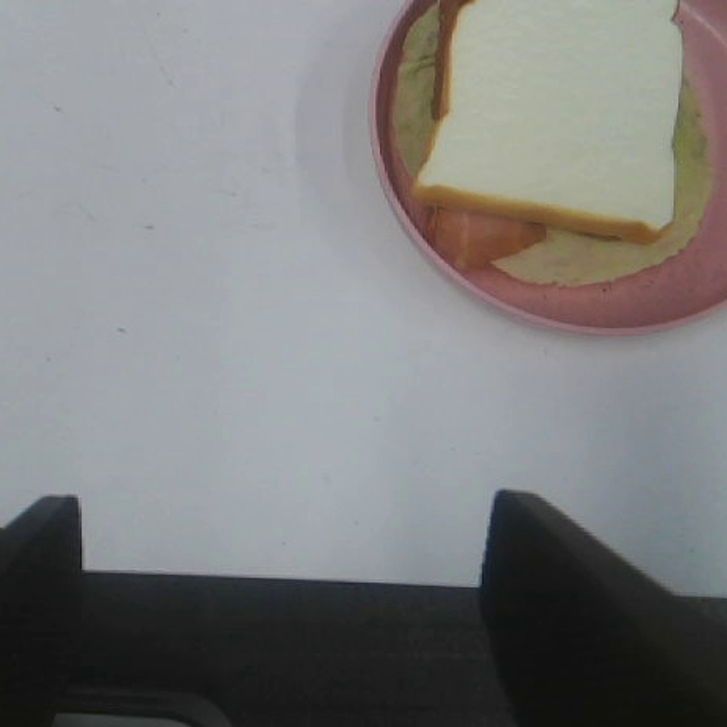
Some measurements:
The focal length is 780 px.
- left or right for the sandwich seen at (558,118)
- right
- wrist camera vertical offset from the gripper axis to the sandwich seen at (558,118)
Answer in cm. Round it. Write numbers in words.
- up four centimetres
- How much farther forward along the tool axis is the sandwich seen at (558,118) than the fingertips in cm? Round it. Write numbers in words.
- twenty-five centimetres
